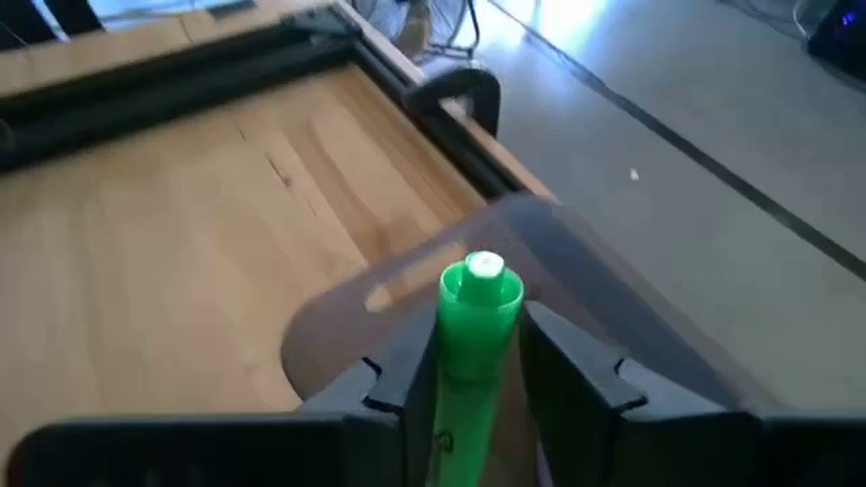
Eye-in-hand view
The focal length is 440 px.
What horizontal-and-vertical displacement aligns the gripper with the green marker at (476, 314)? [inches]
0.1 inches to the left / 0.4 inches up.

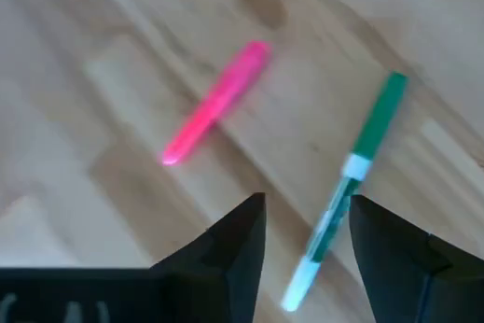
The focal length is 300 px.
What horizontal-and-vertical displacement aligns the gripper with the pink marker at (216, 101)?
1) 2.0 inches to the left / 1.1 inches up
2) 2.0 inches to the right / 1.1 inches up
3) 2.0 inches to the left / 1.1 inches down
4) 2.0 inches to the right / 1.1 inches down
1

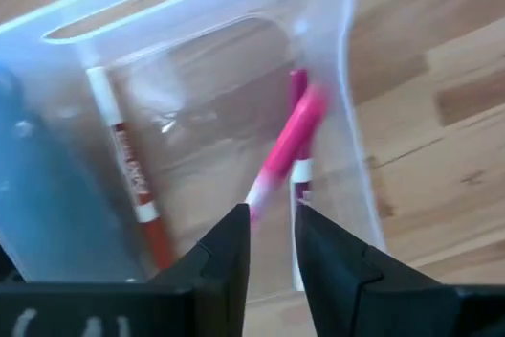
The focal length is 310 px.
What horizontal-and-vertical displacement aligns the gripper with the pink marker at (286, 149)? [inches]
0.3 inches to the right / 0.4 inches up.

